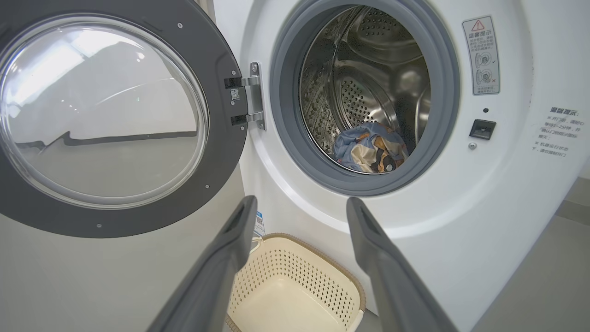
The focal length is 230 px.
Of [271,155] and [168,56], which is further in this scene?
[271,155]

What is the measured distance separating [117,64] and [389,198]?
46.3cm

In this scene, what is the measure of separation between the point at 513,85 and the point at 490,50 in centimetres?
4.2

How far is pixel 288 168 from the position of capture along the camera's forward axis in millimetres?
497

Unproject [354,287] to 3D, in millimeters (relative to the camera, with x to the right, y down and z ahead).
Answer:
(111, 232, 425)

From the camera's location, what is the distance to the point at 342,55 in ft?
2.00

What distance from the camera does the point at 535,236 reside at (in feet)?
0.79

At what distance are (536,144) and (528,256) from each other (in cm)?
13.6

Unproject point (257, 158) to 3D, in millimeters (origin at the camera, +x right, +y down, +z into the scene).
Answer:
(-89, -15, 535)

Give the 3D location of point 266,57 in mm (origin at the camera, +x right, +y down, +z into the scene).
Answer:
(-54, -200, 416)

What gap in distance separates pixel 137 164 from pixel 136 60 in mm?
170

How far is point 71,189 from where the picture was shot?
34.2cm

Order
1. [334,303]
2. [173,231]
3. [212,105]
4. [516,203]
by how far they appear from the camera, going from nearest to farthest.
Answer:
[516,203] < [212,105] < [334,303] < [173,231]

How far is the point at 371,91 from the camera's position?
64.0 centimetres

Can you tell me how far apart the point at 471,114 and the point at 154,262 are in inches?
31.07

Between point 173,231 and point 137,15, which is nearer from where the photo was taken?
point 137,15

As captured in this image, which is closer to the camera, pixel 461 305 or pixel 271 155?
pixel 461 305

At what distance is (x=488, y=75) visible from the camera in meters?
0.23

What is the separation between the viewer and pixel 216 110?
41.6 centimetres

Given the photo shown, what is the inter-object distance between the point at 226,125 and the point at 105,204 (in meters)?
0.25

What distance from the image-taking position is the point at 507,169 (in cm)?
23.7

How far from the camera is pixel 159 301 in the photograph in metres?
0.53

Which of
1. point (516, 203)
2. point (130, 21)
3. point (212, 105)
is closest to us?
point (516, 203)
